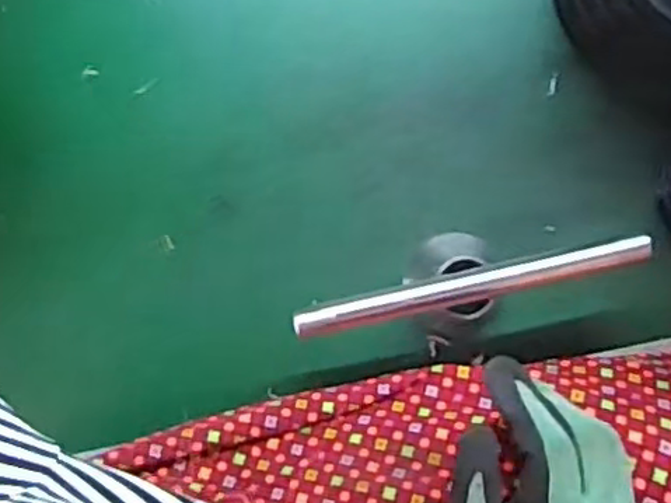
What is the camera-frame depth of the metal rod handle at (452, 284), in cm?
48.9
